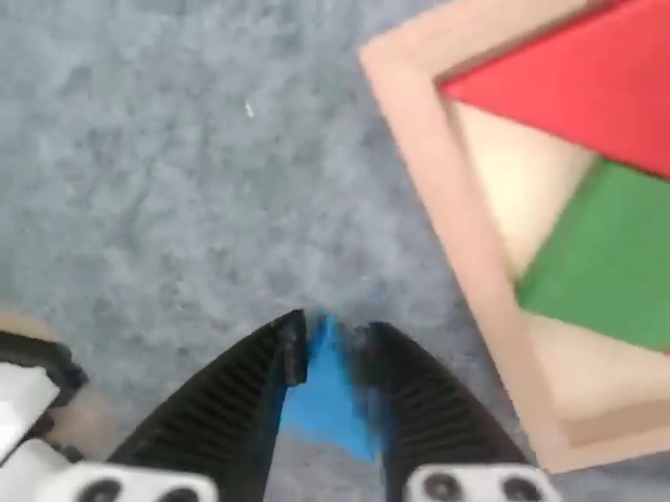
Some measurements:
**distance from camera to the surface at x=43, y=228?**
Approximately 113 mm.

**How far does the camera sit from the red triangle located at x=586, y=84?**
Approximately 80 mm.

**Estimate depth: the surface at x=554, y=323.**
Approximately 112 mm.

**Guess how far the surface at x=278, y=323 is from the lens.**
Approximately 115 mm.

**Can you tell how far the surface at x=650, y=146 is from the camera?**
Approximately 84 mm.

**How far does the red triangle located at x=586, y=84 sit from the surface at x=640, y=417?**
Approximately 87 mm.

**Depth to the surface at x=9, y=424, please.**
Approximately 123 mm.

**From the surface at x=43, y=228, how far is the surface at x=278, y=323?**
Approximately 60 mm.

